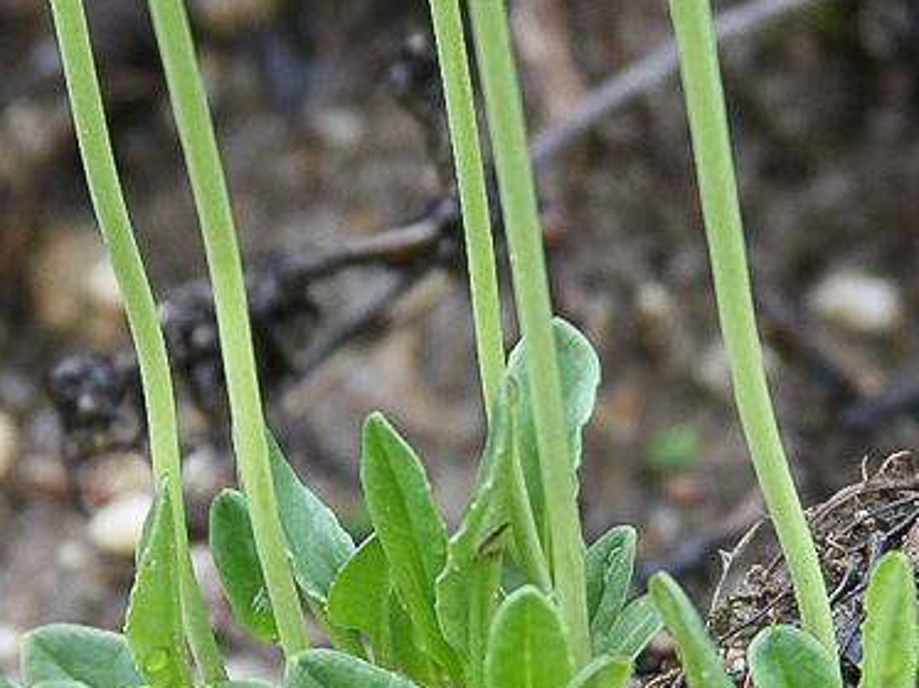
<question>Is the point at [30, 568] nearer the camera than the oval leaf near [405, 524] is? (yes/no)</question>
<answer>no</answer>
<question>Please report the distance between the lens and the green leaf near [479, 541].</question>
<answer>23.5 centimetres</answer>
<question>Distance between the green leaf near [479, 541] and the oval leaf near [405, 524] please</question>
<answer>1.3 centimetres</answer>
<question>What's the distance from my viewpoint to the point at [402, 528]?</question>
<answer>24.6 centimetres</answer>
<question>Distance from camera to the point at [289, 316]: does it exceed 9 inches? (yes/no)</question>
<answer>yes</answer>
